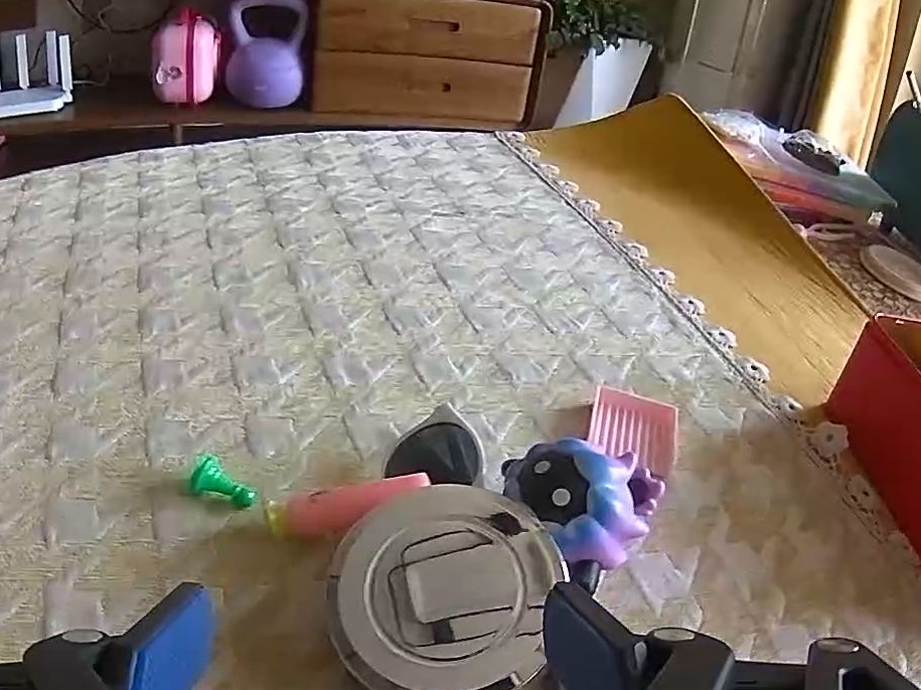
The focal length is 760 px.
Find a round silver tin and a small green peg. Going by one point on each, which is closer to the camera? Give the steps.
Round silver tin: at (446, 610), depth ≈ 22.1 cm
Small green peg: at (219, 482), depth ≈ 28.6 cm
Depths: 22.1 < 28.6
Answer: round silver tin
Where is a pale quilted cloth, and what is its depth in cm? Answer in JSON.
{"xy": [147, 311], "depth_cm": 38.4}
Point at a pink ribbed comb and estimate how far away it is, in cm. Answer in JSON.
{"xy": [635, 423], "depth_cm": 34.2}
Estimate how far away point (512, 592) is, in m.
0.221
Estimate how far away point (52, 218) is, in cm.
45.3
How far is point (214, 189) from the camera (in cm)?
50.3
